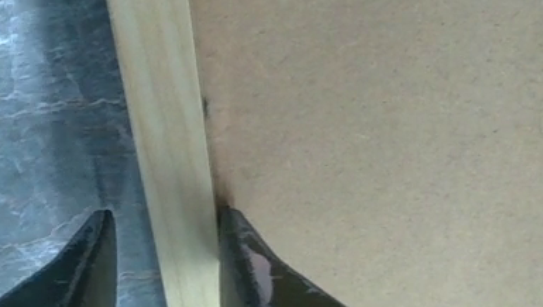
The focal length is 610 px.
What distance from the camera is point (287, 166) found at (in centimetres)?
15.1

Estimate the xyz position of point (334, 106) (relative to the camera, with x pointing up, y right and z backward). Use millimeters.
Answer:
(11, 14, -145)

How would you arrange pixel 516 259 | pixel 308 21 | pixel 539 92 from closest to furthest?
pixel 308 21 < pixel 539 92 < pixel 516 259

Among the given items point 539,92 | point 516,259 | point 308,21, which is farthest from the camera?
point 516,259

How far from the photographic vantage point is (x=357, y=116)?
0.15 meters

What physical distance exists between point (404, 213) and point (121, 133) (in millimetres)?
76

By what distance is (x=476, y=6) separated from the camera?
0.14 metres

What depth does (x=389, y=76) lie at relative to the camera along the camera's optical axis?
0.470 ft

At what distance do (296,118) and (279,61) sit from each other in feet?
0.05

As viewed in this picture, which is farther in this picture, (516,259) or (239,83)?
(516,259)

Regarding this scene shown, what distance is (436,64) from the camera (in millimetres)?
144

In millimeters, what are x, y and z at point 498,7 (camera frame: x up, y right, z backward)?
(31, 48, -140)

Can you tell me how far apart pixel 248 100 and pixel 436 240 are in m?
0.07

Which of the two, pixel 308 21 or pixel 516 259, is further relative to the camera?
pixel 516 259

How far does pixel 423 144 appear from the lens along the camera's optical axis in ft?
0.51

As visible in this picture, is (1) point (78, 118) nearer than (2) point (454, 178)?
Yes

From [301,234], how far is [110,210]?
0.05 metres

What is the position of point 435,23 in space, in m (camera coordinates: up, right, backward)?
(0.028, 0.035, -0.138)

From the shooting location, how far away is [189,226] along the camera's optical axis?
15.0 centimetres

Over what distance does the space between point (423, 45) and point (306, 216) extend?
0.05m

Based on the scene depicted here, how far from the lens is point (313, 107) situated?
14.4 centimetres

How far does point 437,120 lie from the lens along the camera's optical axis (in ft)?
0.50
